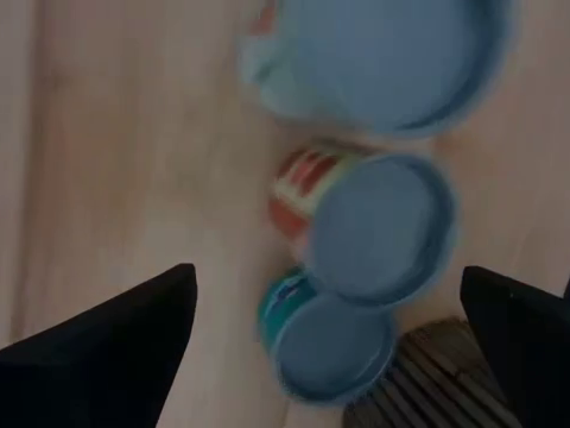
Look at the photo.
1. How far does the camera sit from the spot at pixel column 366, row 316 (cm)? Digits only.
18.4
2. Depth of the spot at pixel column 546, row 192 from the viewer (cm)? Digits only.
24.4
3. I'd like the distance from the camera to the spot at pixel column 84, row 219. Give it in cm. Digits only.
16.5
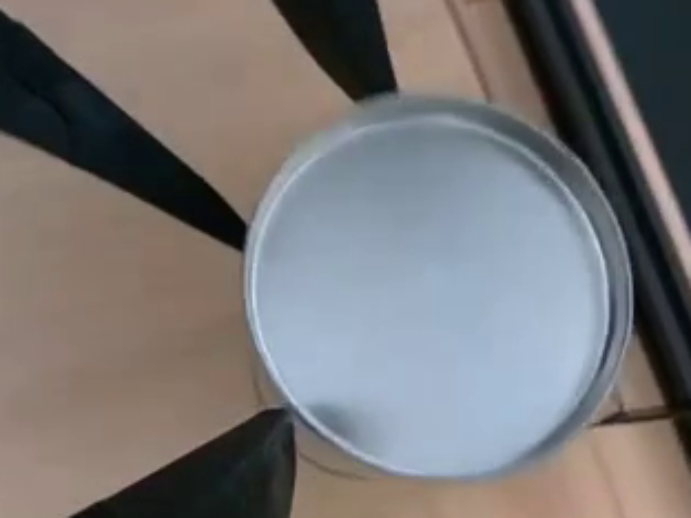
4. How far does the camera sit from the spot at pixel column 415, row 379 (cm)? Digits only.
11.9
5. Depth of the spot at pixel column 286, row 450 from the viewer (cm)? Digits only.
10.0
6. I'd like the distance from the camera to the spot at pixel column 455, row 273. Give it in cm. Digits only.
12.5
